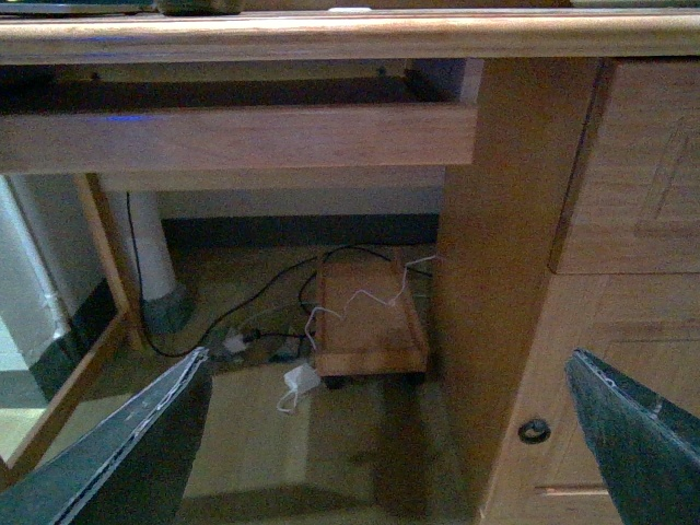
* **approach-axis distance from the gripper tips to the dark knob (millimetres):** 299
